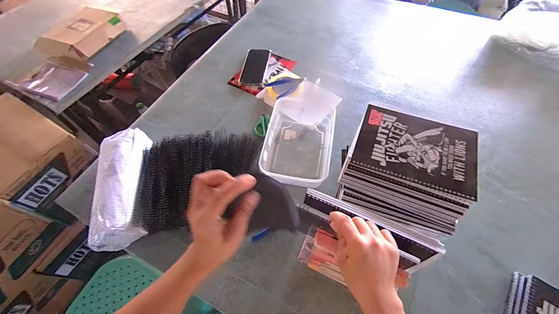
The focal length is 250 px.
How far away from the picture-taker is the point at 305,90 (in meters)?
0.758

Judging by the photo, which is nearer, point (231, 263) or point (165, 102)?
point (231, 263)

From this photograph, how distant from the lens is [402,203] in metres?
0.453

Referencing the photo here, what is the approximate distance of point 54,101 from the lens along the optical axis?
1076 mm

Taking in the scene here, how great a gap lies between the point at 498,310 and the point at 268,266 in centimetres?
42.6

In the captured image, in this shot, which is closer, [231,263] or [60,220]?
[231,263]

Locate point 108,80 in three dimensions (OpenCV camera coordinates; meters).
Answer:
(-0.843, -0.376, 1.240)

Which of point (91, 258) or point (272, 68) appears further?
point (91, 258)

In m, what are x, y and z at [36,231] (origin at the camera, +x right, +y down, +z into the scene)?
(-0.960, 0.293, 0.994)

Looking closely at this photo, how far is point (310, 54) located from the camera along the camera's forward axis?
2.930ft

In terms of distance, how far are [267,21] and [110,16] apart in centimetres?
78.4

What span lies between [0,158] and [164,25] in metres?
0.913

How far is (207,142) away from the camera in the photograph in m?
0.624

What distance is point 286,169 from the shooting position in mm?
633

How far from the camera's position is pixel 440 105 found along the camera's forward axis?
72.1 cm

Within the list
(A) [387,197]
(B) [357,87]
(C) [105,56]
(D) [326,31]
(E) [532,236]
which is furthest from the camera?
(C) [105,56]

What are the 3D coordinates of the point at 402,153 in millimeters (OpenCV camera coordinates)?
(214, -6, 440)

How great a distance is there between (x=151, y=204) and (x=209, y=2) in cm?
138.7

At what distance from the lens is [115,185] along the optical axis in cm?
53.6

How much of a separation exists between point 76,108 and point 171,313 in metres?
1.262

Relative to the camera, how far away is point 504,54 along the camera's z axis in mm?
794

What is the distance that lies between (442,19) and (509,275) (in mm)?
955

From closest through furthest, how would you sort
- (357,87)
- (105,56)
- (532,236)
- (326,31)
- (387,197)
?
(387,197) < (532,236) < (357,87) < (326,31) < (105,56)
